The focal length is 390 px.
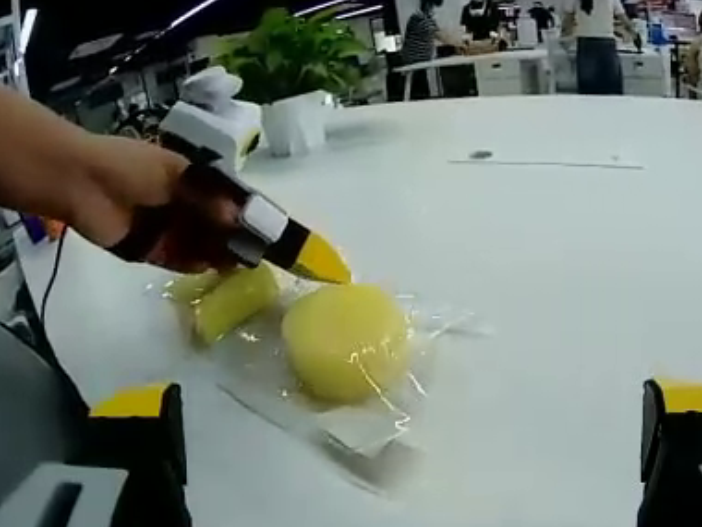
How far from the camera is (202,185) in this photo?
0.817 ft

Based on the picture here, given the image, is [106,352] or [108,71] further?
[108,71]

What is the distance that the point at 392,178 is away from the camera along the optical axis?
0.56m

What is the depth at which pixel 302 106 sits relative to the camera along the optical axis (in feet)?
2.55

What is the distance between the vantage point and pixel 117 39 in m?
4.63

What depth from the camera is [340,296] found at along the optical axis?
0.26 meters

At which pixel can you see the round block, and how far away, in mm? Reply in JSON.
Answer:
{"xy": [346, 339], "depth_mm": 229}

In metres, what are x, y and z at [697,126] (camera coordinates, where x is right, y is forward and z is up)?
(0.658, 0.490, 0.247)

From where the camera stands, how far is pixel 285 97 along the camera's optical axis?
771mm

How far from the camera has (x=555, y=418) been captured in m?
0.18

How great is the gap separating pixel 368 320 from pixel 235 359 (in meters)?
0.12

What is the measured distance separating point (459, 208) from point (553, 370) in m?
0.26

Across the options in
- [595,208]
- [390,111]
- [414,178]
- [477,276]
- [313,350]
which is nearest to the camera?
[313,350]

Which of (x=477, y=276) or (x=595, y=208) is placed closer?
(x=477, y=276)

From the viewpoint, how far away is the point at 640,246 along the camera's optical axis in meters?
0.28

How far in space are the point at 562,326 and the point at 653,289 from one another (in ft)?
0.28

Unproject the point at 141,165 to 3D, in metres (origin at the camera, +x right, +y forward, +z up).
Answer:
(-0.139, 0.222, 0.058)

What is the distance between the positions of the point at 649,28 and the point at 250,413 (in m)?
5.73
